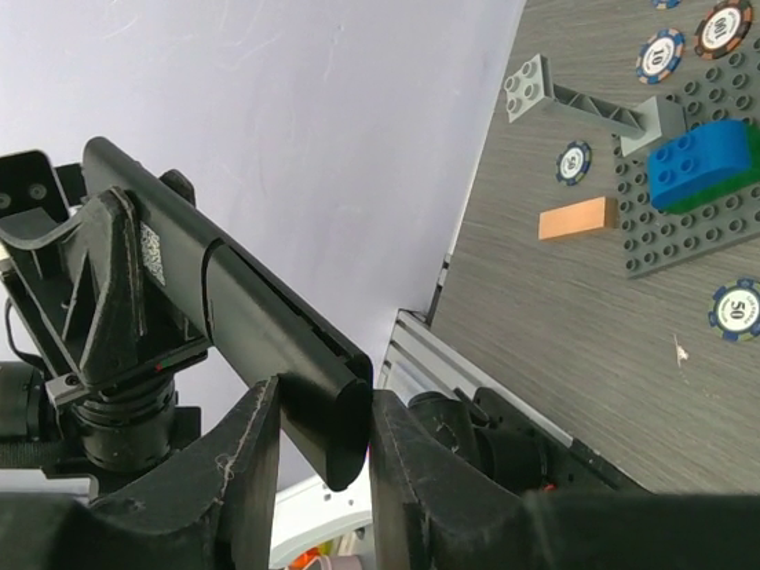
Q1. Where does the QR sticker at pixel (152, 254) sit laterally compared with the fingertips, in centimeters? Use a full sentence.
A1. The arm's lateral step to align the jaws with the QR sticker at pixel (152, 254) is 5.8 cm left.

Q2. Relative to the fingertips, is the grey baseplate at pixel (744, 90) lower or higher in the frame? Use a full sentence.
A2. The grey baseplate at pixel (744, 90) is higher in the frame.

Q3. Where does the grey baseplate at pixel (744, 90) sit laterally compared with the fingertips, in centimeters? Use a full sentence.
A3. The arm's lateral step to align the jaws with the grey baseplate at pixel (744, 90) is 26.7 cm right.

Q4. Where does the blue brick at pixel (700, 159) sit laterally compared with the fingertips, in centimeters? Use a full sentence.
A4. The arm's lateral step to align the jaws with the blue brick at pixel (700, 159) is 22.6 cm right.

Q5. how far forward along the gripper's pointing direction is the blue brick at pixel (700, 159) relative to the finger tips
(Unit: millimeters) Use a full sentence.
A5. Along the gripper's pointing direction, the blue brick at pixel (700, 159) lies ahead of the fingertips by 232 mm.

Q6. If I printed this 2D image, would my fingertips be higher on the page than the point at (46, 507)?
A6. Yes.

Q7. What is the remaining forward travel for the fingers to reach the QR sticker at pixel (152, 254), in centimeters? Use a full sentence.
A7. The remaining forward travel before the fingers are even with the QR sticker at pixel (152, 254) is 6.2 cm.

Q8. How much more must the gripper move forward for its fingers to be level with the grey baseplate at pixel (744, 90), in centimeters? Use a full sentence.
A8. The approach-axis offset between the TCP and the grey baseplate at pixel (744, 90) is 28.3 cm.

